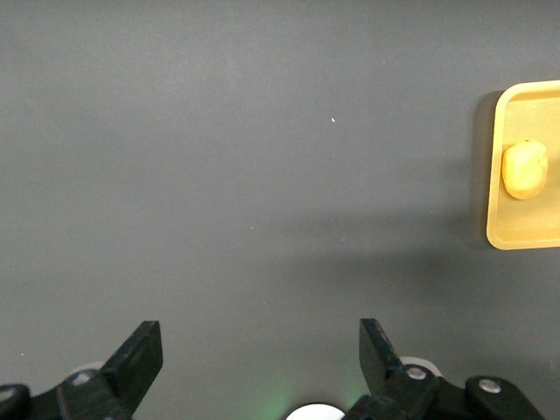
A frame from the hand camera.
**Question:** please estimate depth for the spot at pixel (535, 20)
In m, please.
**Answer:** 0.504 metres

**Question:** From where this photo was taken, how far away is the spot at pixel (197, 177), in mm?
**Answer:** 571 millimetres

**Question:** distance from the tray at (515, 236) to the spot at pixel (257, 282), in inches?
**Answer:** 17.9 inches

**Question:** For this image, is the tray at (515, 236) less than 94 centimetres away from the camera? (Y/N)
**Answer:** Y

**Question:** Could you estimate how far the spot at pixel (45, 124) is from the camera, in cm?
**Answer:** 55.4 centimetres

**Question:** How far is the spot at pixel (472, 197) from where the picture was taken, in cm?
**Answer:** 57.1 centimetres

